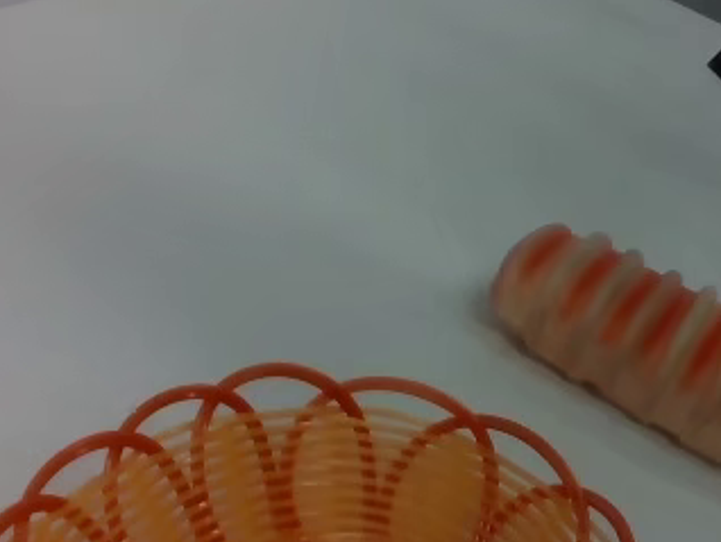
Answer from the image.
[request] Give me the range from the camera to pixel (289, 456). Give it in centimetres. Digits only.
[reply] 33.8
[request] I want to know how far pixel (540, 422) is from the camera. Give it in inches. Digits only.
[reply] 17.5
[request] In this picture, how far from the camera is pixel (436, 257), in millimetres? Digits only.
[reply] 518
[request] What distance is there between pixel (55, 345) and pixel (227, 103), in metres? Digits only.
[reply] 0.192
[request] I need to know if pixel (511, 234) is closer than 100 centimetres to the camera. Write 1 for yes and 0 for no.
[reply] 1
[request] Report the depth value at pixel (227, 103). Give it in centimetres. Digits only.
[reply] 57.8
